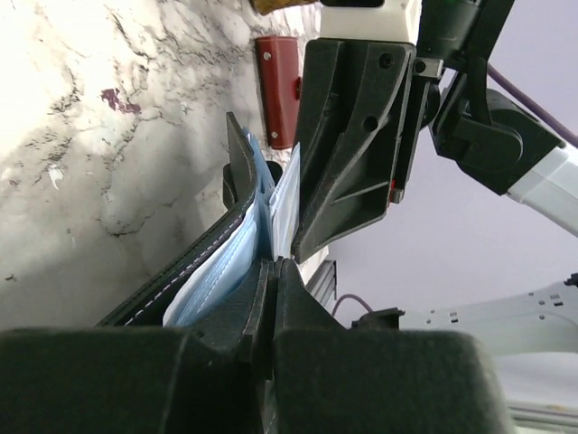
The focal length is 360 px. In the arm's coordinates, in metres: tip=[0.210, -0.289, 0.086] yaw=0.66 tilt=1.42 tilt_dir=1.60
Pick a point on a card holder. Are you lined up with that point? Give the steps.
Card holder: pixel (212, 262)
Going straight down, the gripper lands at: (124, 263)
Error right in the picture ≈ -0.053 m, ignoring height (the point only appears right of the landing spot because of the viewpoint)
Error up in the picture ≈ 0.005 m
Picture right, in the arm's axes = (cos(yaw), sin(yaw)) = (cos(0.66), sin(0.66)) = (0.790, 0.613)
Picture up, in the arm's axes = (-sin(yaw), cos(yaw)) = (-0.613, 0.790)
Move = error right * picture right + error up * picture up = -0.053 * (0.790, 0.613) + 0.005 * (-0.613, 0.790) = (-0.045, -0.029) m
Goal = tip + move = (0.210, -0.289) + (-0.045, -0.029) = (0.165, -0.318) m
Distance to move = sqrt((-0.045)^2 + (-0.029)^2) = 0.054 m
Lined up (within 0.02 m)? 0.054 >= 0.02, so no
